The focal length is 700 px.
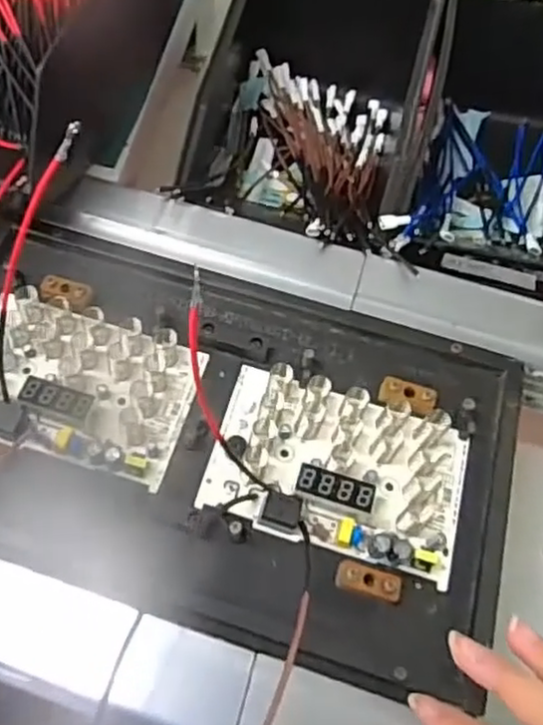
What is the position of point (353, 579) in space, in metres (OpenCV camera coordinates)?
(0.040, 0.108, 0.356)

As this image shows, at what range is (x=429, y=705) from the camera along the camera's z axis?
0.28 m

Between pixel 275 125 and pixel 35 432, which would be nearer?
pixel 35 432

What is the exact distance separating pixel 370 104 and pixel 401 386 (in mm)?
329

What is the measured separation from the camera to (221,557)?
0.36m

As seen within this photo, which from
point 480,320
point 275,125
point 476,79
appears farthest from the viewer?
point 476,79

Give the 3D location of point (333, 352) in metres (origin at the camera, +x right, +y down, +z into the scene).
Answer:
(0.037, -0.006, 0.428)

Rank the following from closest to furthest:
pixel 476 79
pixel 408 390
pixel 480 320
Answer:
pixel 408 390
pixel 480 320
pixel 476 79

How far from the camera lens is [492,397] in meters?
0.42

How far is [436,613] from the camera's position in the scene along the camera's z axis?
36.4cm

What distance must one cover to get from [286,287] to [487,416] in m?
0.14

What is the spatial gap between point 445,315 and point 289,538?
17.8cm

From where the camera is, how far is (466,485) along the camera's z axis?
398mm

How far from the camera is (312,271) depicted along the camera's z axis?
44.9 cm

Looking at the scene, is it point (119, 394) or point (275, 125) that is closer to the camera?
point (119, 394)

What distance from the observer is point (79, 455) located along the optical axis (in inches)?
14.82

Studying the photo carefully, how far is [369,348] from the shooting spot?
43.0cm

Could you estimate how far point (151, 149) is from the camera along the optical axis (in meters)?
0.53

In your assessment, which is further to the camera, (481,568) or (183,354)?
(183,354)

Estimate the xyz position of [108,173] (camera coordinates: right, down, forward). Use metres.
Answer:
(-0.115, -0.133, 0.477)

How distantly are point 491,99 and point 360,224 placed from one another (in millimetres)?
336

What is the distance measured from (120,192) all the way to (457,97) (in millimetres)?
450

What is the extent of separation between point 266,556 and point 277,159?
35.3cm
